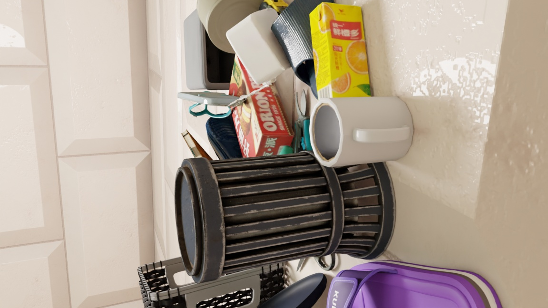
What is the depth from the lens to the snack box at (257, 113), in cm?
80.7
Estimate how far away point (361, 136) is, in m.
0.436
